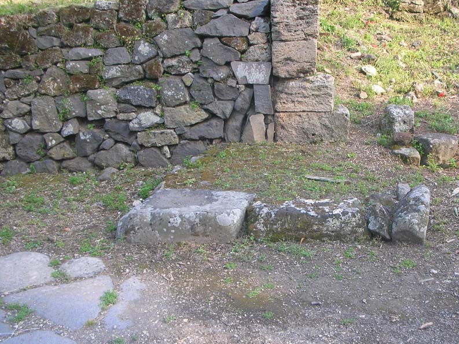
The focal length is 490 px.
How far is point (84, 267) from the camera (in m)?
4.098
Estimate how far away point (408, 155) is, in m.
6.145
